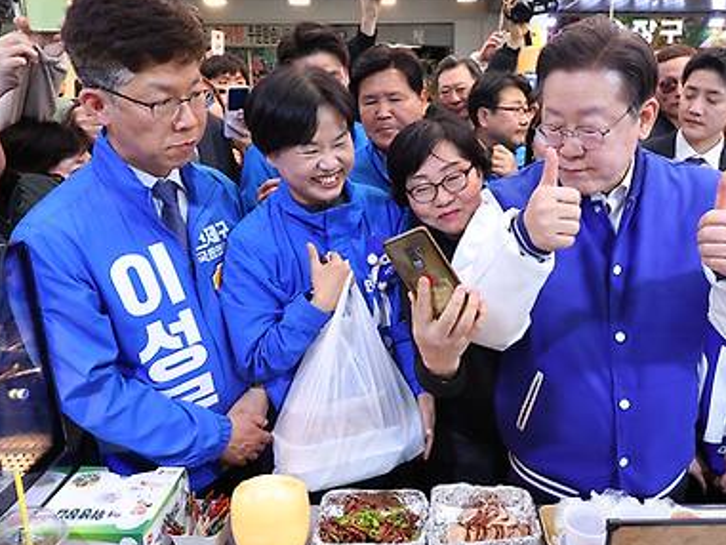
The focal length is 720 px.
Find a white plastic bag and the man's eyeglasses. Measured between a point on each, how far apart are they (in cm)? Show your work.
White plastic bag: at (347, 404), depth ~ 126.3 cm
Man's eyeglasses: at (172, 103), depth ~ 113.0 cm
Gap in the image plane ~ 56.0 cm
Depth gap = 126.3 - 113.0 = 13.3 cm
Distance = sqrt(gap in the image plane**2 + depth gap**2) = sqrt(56.0**2 + 13.3**2) = 57.6 cm
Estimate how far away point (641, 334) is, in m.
1.12
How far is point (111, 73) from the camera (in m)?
1.09
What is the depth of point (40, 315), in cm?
107.7
